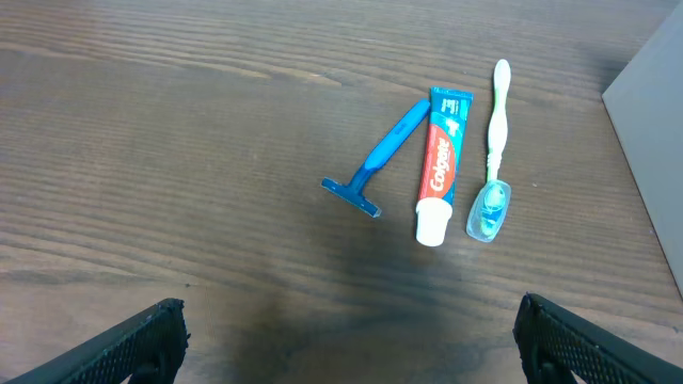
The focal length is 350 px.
Operator: Which side of the toothpaste tube would you tap to send it toward the middle of the picture, left or right?
Robot: Right
Operator: Taking x to grow rightward, would the offset dx = x_object - x_centre for the toothpaste tube be negative or positive?
Robot: Positive
